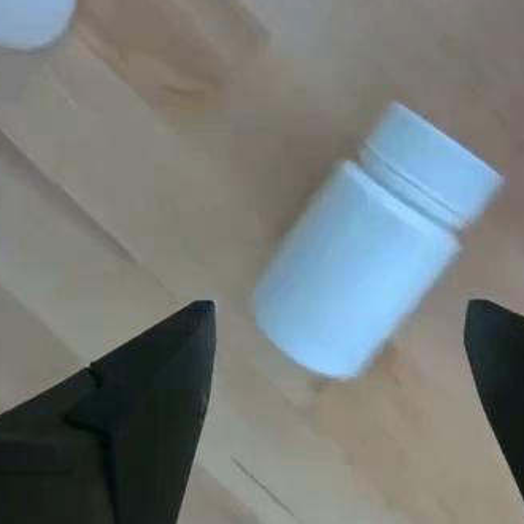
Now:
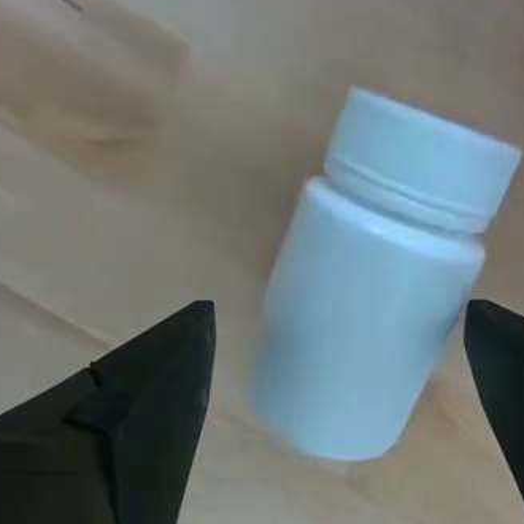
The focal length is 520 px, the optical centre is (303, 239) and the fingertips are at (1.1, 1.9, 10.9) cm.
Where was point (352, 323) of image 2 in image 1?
[355, 274]
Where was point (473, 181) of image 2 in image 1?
[466, 191]
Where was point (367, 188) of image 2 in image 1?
[392, 177]
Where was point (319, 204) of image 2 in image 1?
[353, 180]
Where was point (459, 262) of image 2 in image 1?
[442, 248]
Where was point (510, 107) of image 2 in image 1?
[501, 144]
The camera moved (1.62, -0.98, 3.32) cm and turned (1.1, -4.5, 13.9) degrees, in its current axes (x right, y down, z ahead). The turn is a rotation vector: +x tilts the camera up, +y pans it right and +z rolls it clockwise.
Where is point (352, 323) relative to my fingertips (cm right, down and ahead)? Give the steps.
Same point in image 1: (355, 274)
Lens distortion: small
Corrected for the turn = (355, 274) rotated by (-1.1, 4.5, -13.9) degrees = (405, 266)
Shift in y = 266 − 323 = -57 px
Pixels from centre = 266 − 239 = 27 px
Depth = (focal length × move down − pixels from centre × move ahead) ÷ shift = (520 × (-0.98) − 27 × 3.32) ÷ (-57) = (-509.6 − 89.64) ÷ (-57) = -599.24 ÷ (-57) = 10.5 cm
Right of the camera = (x − centre x) × depth ÷ focal length = (352 − 303) × 10.5 ÷ 520 = 1.0 cm
Down from the camera = (y − centre y) × depth ÷ focal length = (323 − 239) × 10.5 ÷ 520 = 1.7 cm
Offset = (right, down, depth) − fingertips = (1.0, 1.7, 10.5) − (1.1, 1.9, 10.9) = (-0.1, -0.2, -0.4) cm
Between the fingers? yes
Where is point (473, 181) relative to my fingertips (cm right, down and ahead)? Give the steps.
Same point in image 1: (466, 191)
Lens distortion: small
Corrected for the turn = (466, 191) rotated by (-1.1, 4.5, -13.9) degrees = (496, 156)
Shift in y = 156 − 181 = -25 px
Pixels from centre = 156 − 239 = -83 px
Depth = (focal length × move down − pixels from centre × move ahead) ÷ shift = (520 × (-0.98) − (-83) × 3.32) ÷ (-25) = (-509.6 − (-275.56)) ÷ (-25) = -234.04 ÷ (-25) = 9.4 cm
Right of the camera = (x − centre x) × depth ÷ focal length = (473 − 303) × 9.4 ÷ 520 = 3.1 cm
Down from the camera = (y − centre y) × depth ÷ focal length = (181 − 239) × 9.4 ÷ 520 = -1.0 cm
Offset = (right, down, depth) − fingertips = (3.1, -1.0, 9.4) − (1.1, 1.9, 10.9) = (2.0, -2.9, -1.5) cm
Between the fingers? no
